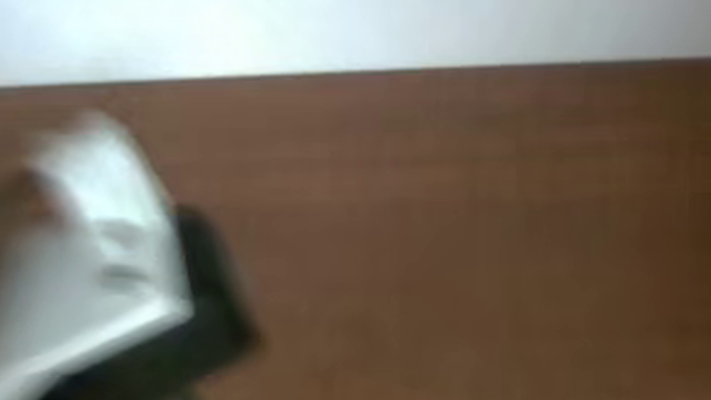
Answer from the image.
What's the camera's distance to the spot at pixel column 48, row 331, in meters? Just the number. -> 0.188
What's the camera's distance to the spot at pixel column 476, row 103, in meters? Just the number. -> 0.718
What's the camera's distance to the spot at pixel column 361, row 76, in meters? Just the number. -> 0.747
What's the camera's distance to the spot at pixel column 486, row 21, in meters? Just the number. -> 0.705
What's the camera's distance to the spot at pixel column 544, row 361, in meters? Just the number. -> 0.564
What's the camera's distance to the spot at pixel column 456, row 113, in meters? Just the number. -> 0.711
